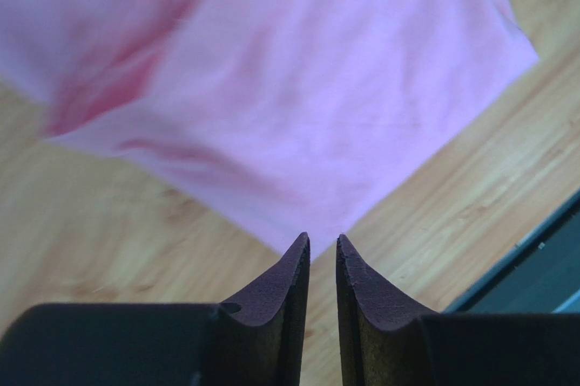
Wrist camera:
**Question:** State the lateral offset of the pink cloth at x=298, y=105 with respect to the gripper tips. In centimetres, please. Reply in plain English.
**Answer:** The lateral move that lines the hand up with the pink cloth at x=298, y=105 is 1.3 centimetres to the left.

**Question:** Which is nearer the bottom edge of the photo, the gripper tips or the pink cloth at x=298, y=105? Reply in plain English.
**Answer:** The gripper tips are closer to the bottom edge than the pink cloth at x=298, y=105.

